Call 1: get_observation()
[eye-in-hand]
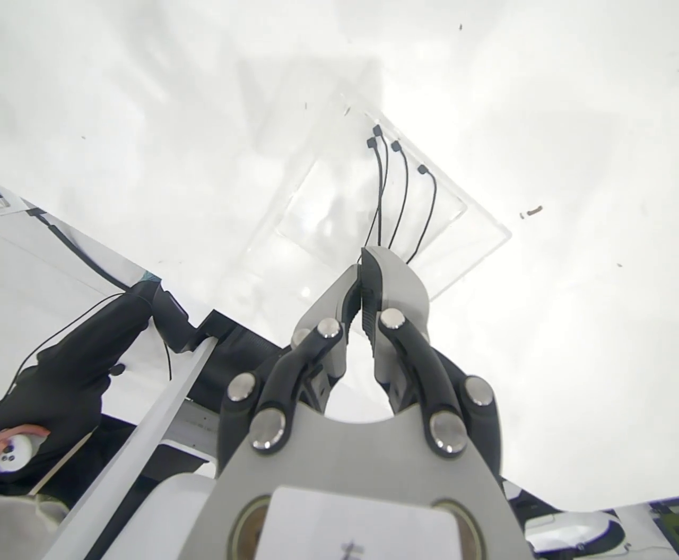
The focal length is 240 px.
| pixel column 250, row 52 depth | 110 millimetres |
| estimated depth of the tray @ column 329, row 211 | 146 millimetres |
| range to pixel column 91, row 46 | 110 millimetres |
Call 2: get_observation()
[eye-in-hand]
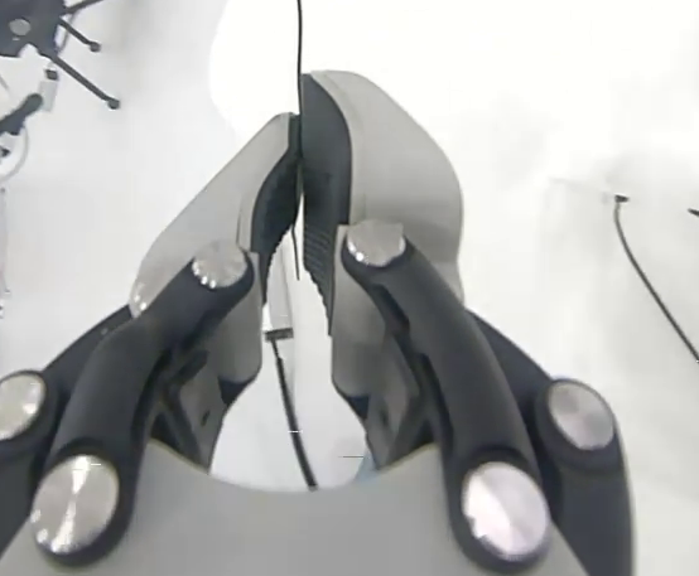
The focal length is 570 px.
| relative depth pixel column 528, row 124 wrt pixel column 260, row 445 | -1409 millimetres |
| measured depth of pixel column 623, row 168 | 242 millimetres |
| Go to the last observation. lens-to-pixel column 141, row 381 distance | 75 millimetres |
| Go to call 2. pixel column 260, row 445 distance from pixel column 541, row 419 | 1663 millimetres |
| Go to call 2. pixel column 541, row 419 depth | 79 millimetres |
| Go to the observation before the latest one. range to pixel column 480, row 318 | 184 millimetres |
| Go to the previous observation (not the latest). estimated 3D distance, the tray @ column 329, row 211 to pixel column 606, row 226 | 168 millimetres |
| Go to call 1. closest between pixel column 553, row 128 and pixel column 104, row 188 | Pixel column 553, row 128 |
